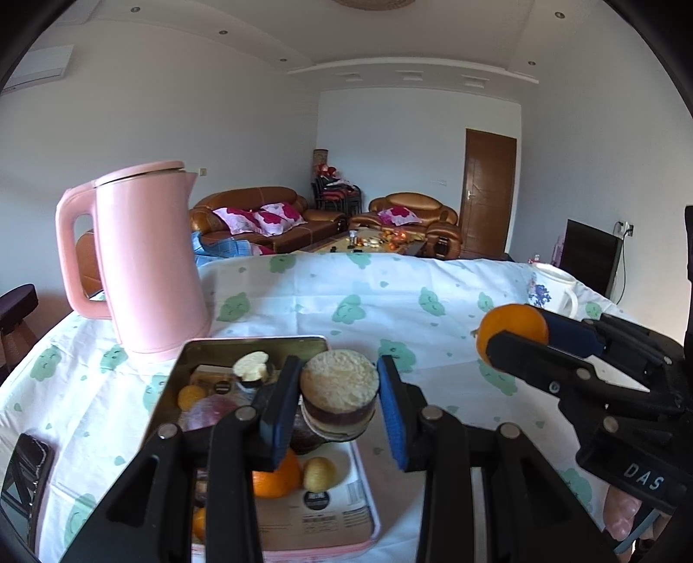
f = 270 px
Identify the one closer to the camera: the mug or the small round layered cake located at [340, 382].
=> I'd say the small round layered cake.
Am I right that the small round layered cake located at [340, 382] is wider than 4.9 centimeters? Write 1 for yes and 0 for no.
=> 0
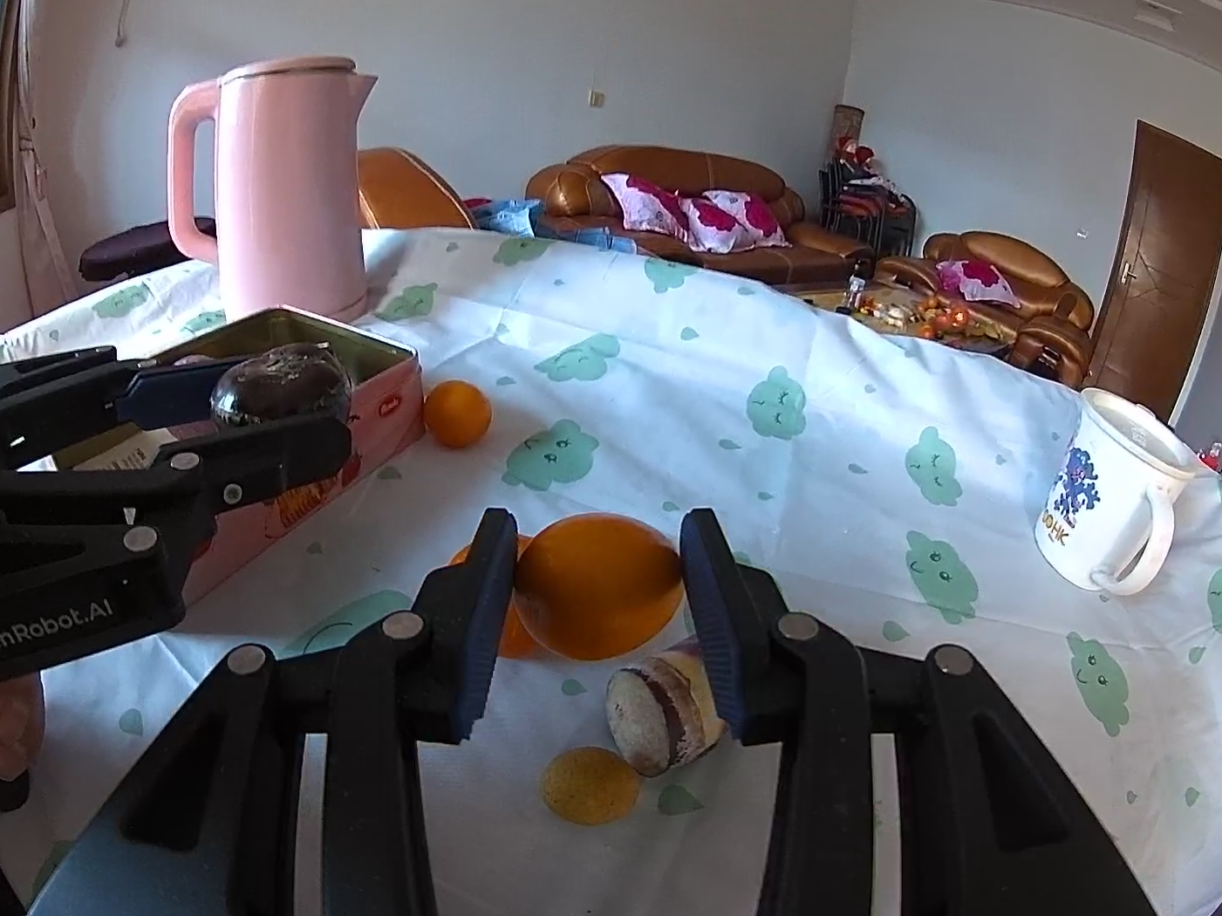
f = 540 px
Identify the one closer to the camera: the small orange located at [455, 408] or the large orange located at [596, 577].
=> I'd say the large orange.
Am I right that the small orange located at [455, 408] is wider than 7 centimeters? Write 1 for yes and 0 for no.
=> 0
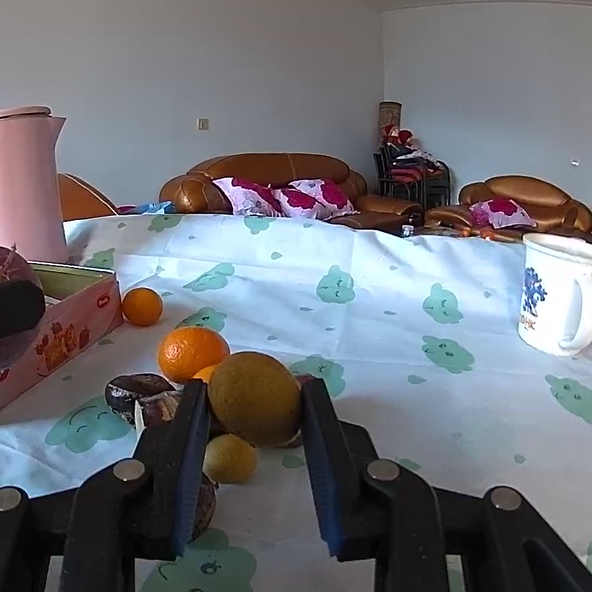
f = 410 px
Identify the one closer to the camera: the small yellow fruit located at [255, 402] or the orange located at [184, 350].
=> I'd say the small yellow fruit.
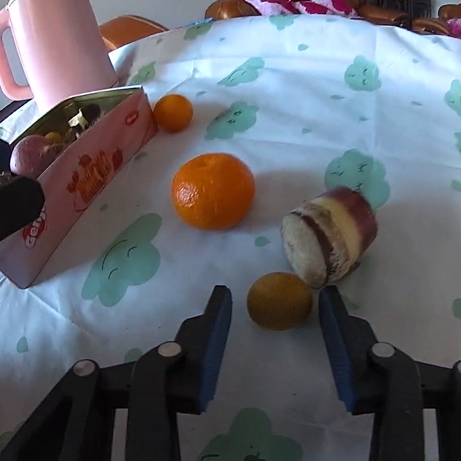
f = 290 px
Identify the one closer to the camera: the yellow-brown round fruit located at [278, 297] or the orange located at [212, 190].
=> I'd say the yellow-brown round fruit.
